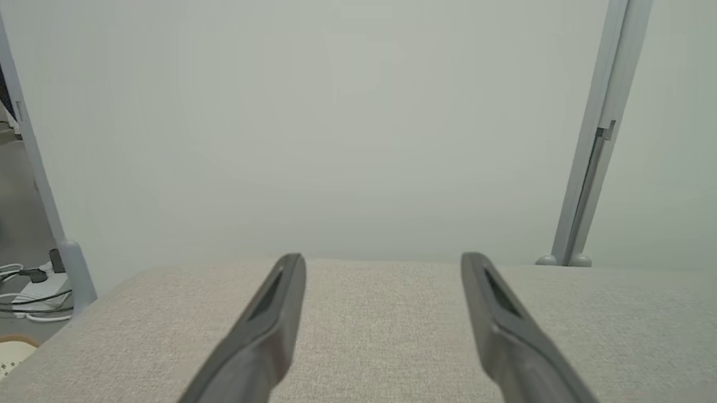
[INFO] the surface at 98,190 vs the surface at 437,376 nearer: The surface at 437,376.
[INFO] the surface at 552,319 z distance from camera: 33.5 centimetres.
[INFO] farther from viewpoint the surface at 14,305 vs the surface at 566,309: The surface at 14,305.
[INFO] the surface at 174,60 camera range: 68.1 centimetres.
[INFO] the surface at 84,231 depth (from camera): 81.0 centimetres.
[INFO] Distance (the surface at 552,319, the surface at 437,376): 13.4 centimetres.
[INFO] Distance (the surface at 14,305, the surface at 84,231): 39.4 centimetres.
[INFO] the surface at 174,60–the surface at 98,190 distance: 29.8 centimetres.
